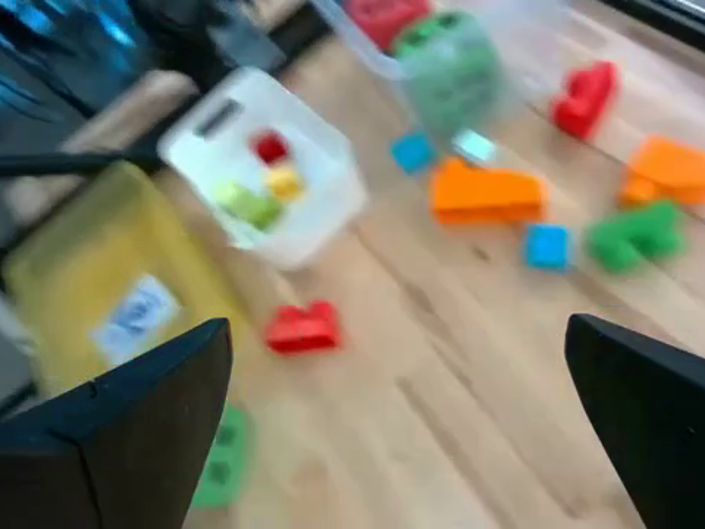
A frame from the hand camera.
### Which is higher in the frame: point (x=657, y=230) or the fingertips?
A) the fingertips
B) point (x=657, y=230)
B) point (x=657, y=230)

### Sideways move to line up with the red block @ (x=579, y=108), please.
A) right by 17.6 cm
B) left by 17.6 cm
A) right by 17.6 cm

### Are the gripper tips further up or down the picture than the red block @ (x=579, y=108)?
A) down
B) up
A) down

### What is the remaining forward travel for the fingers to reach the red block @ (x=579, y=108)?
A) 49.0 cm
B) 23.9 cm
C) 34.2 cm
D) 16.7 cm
C) 34.2 cm

